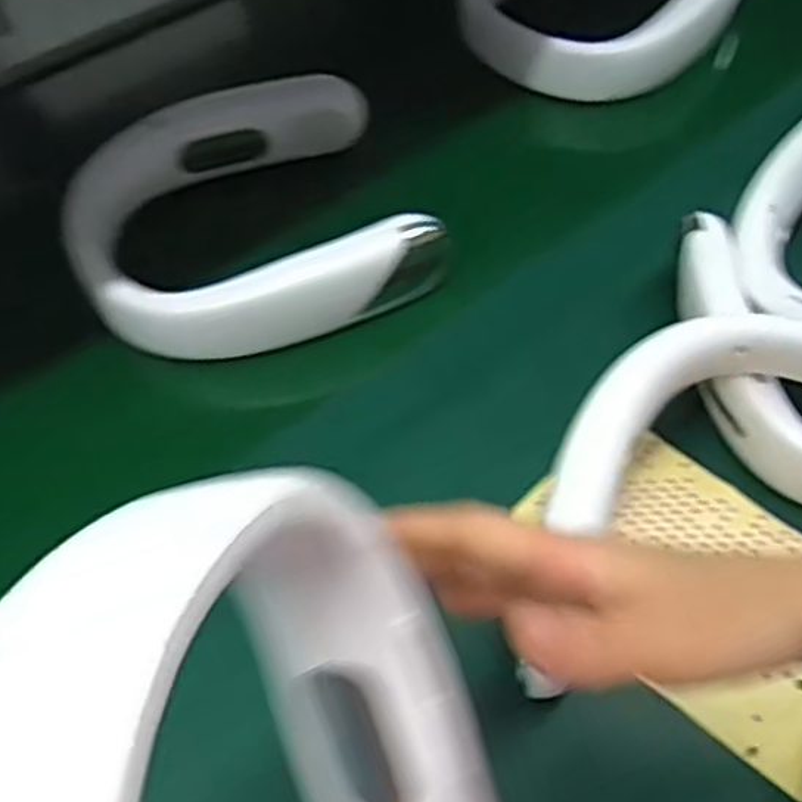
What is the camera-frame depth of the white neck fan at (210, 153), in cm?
55.0
